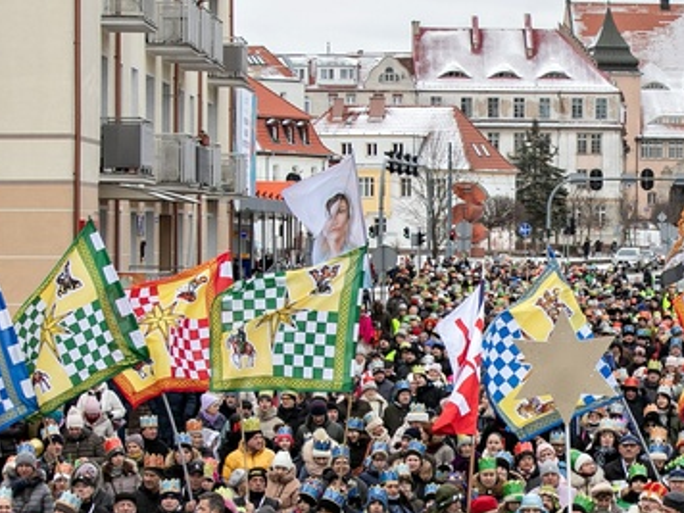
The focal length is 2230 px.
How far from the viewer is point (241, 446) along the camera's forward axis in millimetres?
21295

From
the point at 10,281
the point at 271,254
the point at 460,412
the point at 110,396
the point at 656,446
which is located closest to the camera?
the point at 460,412

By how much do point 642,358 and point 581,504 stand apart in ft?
51.2

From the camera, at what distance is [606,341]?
15316 millimetres

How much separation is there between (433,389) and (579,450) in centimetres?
600

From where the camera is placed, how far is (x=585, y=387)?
15622 millimetres

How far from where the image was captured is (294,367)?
19865mm

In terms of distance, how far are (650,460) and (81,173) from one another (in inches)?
791

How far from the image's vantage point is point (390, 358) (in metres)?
33.8

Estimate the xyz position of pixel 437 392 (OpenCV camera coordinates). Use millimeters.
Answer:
(1156, 1662, 27116)

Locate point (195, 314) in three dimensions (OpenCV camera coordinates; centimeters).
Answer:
(-144, 57, 2207)

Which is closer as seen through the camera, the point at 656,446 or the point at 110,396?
the point at 656,446

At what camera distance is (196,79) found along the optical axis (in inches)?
2087

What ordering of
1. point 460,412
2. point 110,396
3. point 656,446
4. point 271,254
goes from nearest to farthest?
point 460,412 < point 656,446 < point 110,396 < point 271,254

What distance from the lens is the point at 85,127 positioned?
39.2 meters

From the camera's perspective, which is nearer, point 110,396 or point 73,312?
point 73,312

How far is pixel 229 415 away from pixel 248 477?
25.4 feet

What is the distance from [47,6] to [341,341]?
65.4ft

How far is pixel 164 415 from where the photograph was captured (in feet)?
92.5

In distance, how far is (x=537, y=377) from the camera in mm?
15808

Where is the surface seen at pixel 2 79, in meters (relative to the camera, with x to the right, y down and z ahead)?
(-5.70, -2.97, 38.34)

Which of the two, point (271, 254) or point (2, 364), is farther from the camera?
point (271, 254)

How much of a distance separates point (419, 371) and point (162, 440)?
15.5ft
